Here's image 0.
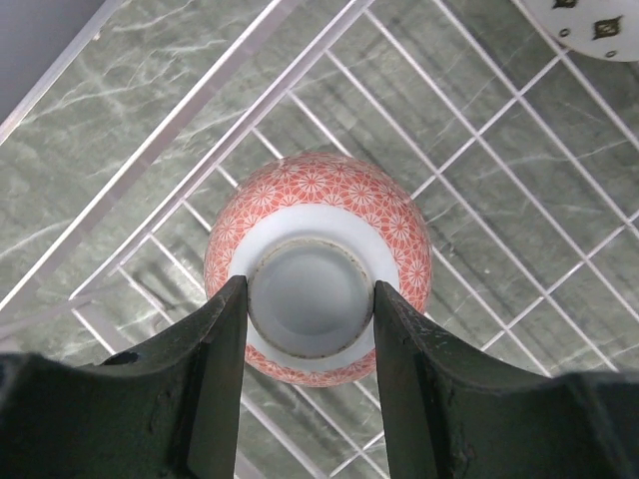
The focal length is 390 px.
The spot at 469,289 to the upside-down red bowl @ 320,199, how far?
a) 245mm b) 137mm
b
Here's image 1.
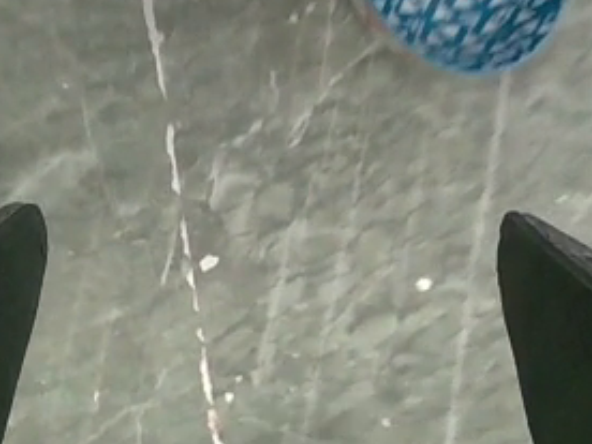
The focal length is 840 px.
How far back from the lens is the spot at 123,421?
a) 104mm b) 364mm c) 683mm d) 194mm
b
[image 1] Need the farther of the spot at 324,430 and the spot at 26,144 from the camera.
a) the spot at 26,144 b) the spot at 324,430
b
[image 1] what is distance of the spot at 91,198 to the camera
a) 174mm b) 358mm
b
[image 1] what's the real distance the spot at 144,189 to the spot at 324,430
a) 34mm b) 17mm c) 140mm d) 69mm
c
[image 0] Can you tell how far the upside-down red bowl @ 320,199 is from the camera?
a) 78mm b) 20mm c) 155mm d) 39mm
c
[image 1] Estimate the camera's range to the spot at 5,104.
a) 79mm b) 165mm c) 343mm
c
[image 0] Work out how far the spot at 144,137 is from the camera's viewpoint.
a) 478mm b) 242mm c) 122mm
b
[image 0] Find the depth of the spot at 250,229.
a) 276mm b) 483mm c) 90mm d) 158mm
d
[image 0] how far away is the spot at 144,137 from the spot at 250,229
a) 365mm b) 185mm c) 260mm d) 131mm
d
